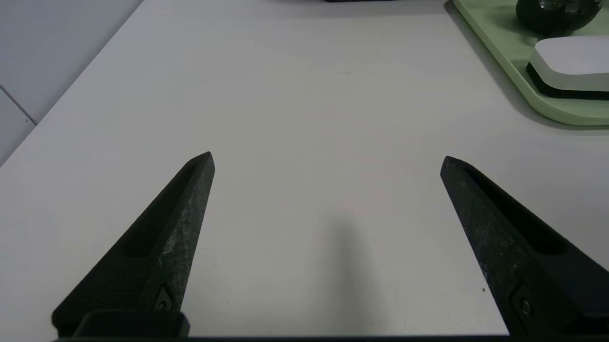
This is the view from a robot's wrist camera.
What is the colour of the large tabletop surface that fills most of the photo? The tabletop surface is white.
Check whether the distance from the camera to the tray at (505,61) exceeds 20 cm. yes
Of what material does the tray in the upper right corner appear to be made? It appears to be plastic.
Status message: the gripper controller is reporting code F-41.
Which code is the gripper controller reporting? The gripper controller is reporting code F-41.
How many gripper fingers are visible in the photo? Two gripper fingers.
